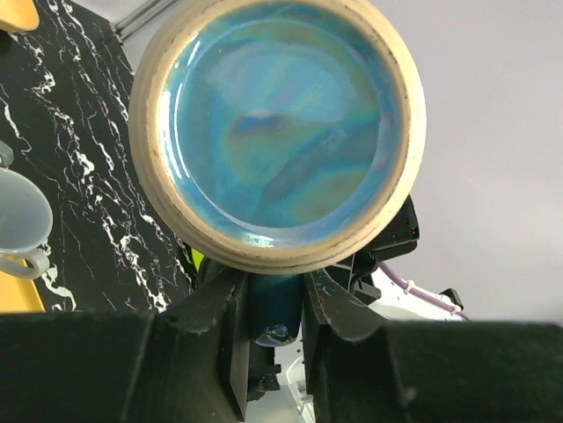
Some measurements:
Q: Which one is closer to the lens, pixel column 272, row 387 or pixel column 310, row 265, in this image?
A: pixel column 310, row 265
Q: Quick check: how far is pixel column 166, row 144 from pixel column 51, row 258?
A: 42.9 centimeters
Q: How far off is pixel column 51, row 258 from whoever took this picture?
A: 43.0 centimeters
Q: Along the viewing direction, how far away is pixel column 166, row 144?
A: 9.7 centimeters
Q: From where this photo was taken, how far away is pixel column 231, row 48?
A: 9.7 centimeters
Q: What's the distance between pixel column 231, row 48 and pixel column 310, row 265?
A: 6.7 centimeters
